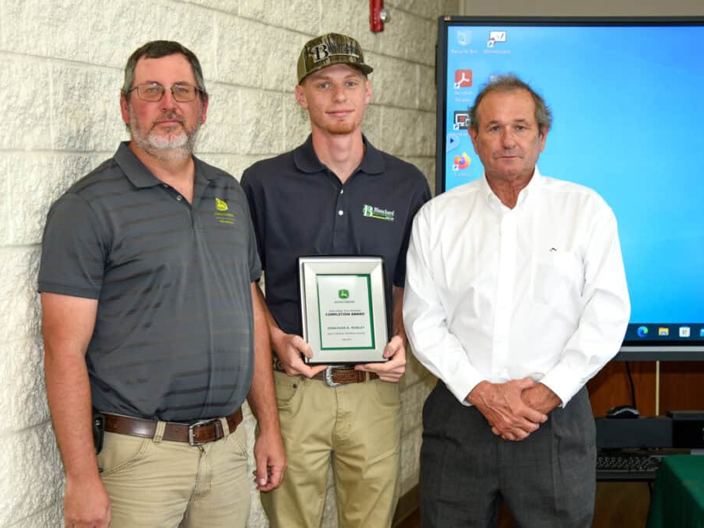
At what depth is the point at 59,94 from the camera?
182 centimetres

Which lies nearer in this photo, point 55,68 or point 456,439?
point 55,68

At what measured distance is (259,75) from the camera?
106 inches

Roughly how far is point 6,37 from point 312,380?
113cm

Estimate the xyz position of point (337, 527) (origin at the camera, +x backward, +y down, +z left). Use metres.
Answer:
(-3.31, 1.04, 0.06)

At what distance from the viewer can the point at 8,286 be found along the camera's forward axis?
1.70 meters

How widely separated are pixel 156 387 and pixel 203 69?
40.7 inches

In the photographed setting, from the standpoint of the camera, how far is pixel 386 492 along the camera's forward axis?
7.65ft

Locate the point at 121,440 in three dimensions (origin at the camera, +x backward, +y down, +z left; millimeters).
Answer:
(-1734, 367, 477)

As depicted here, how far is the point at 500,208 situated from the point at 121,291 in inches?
38.9

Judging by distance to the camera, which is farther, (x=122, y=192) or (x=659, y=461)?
(x=659, y=461)

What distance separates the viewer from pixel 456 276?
2.16m

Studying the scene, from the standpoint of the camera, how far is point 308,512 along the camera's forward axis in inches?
91.3

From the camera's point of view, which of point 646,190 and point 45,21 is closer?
point 45,21

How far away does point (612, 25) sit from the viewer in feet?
9.38

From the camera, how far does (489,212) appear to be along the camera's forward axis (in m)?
2.19

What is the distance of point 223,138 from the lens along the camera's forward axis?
251 centimetres

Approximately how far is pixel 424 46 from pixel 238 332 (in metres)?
2.54

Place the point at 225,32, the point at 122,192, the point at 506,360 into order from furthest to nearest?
the point at 225,32 > the point at 506,360 > the point at 122,192

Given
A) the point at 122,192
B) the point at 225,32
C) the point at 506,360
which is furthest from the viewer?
the point at 225,32

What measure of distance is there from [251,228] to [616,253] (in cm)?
91

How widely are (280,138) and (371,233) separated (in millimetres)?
722

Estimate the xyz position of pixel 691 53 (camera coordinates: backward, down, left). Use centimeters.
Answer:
(-285, -71, -114)
